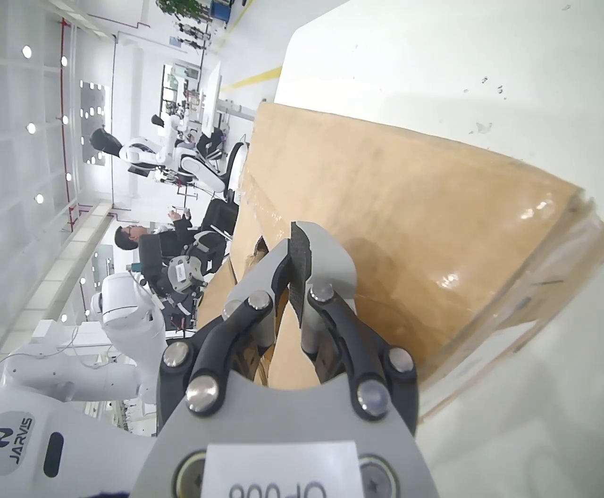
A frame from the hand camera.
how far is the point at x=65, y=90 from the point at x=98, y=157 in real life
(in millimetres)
1802 mm
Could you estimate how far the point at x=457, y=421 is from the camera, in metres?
0.196 m
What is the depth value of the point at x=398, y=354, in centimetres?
6.9 cm
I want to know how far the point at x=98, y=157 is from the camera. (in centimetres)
597.0 cm
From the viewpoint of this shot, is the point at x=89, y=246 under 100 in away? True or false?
false
